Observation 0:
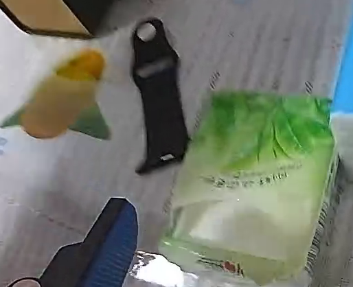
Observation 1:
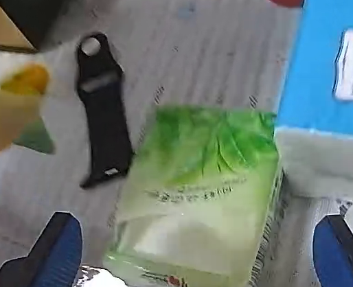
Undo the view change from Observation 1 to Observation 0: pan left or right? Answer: Right
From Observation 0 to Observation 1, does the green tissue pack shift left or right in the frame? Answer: Left
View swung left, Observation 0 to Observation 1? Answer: No
